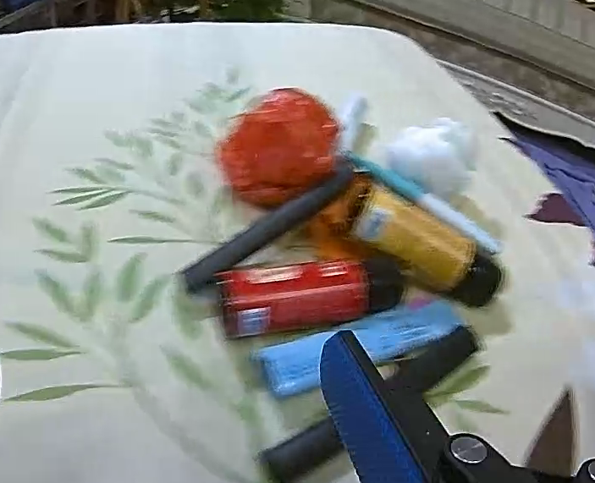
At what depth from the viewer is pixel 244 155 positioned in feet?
0.726

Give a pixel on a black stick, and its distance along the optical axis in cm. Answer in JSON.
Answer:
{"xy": [305, 452], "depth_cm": 14.9}

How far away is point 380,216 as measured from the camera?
0.652ft

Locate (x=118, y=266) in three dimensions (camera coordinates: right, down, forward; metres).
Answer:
(-0.071, 0.010, 0.199)

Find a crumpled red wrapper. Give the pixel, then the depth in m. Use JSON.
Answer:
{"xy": [279, 149], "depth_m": 0.216}

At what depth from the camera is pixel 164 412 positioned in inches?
6.20

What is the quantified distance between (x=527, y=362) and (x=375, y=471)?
13.4 cm

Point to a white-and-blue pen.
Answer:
(423,200)

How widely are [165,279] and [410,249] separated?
97mm

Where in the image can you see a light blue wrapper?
(371, 340)

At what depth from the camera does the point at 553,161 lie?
155.2cm

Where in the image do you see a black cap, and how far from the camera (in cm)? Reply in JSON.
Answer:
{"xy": [481, 281], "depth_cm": 20.6}

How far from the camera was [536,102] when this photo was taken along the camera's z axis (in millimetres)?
1542

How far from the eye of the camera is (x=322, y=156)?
22.0 centimetres

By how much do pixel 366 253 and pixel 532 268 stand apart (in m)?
0.095

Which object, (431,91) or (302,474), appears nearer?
(302,474)

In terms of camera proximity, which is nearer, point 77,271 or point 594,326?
point 77,271

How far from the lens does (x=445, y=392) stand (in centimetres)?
18.2

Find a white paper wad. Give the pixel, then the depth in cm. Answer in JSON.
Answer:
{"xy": [436, 153], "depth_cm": 23.6}

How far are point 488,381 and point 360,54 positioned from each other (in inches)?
11.23

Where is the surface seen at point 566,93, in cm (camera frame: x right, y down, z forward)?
(90.6, -44.7, 148.6)

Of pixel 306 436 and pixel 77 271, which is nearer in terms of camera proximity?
pixel 306 436

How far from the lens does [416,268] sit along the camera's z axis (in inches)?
8.08
